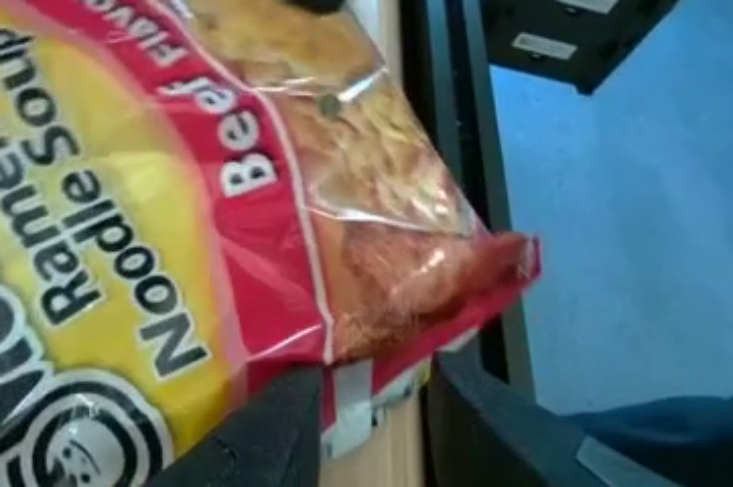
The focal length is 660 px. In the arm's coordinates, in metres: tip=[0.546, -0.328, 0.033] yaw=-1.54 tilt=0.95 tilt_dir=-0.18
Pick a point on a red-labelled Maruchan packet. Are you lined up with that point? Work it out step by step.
Red-labelled Maruchan packet: at (98, 157)
Spot straight below the gripper: (371, 377)
Gap right in the picture ≈ -0.049 m
Gap up in the picture ≈ 0.031 m
Picture right, in the arm's axes = (cos(yaw), sin(yaw)) = (cos(-1.54), sin(-1.54)) = (0.031, -1.000)
Picture up, in the arm's axes = (-sin(yaw), cos(yaw)) = (1.000, 0.031)
Move = gap right × picture right + gap up × picture up = -0.049 × (0.031, -1.000) + 0.031 × (1.000, 0.031) = (0.029, 0.050) m
Goal = tip + move = (0.546, -0.328) + (0.029, 0.050) = (0.575, -0.278) m
Distance to move = √(0.029² + 0.050²) = 0.058 m
Lined up (within 0.02 m)? 0.058 ≥ 0.02, so no
